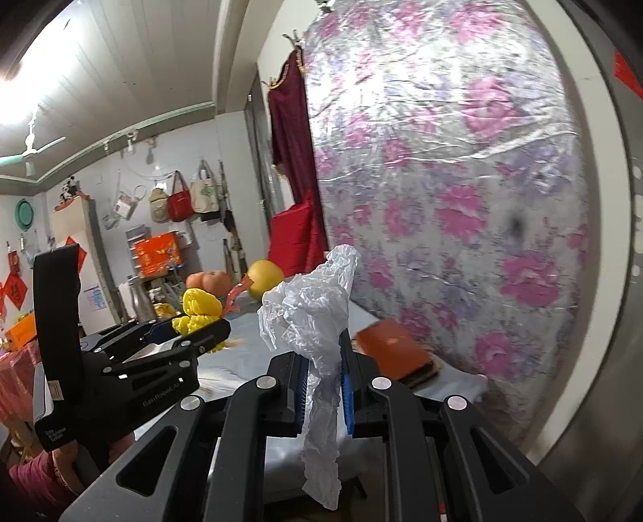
Q: Between the crumpled white tissue seen at column 310, row 317 and pixel column 413, row 169, what's the distance, in centimeters? (Use 'absent' if it's out of view.)
A: Around 47.5 cm
